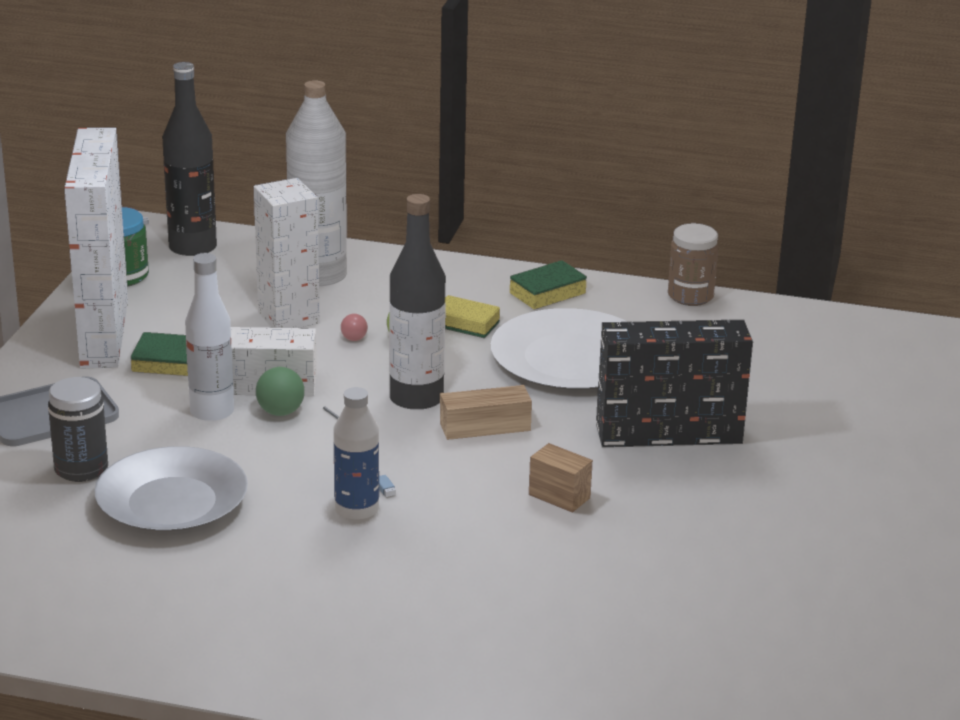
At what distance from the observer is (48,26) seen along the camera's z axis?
6.541 m

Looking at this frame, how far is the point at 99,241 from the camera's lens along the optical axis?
2.799m

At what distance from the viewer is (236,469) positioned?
2634 mm

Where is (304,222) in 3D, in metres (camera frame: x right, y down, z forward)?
(-0.251, -0.196, 2.932)

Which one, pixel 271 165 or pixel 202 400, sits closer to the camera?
pixel 202 400

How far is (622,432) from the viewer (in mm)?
2734

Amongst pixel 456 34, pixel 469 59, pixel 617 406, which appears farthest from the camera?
pixel 469 59

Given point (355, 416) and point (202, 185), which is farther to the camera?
point (202, 185)

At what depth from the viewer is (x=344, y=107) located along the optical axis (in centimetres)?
602.1

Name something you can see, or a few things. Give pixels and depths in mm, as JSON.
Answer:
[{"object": "plate", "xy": [171, 487], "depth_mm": 2629}, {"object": "bottle", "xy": [417, 315], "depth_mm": 2745}]

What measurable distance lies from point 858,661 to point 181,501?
86.5 cm

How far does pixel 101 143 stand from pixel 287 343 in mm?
393

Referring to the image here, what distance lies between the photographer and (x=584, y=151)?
578.4cm

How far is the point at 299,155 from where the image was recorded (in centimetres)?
302.5

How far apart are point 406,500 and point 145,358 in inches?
19.14

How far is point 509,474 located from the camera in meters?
2.681

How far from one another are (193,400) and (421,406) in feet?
1.016

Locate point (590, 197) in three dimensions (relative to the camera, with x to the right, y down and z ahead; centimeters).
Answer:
(29.7, -43.7, 552.1)
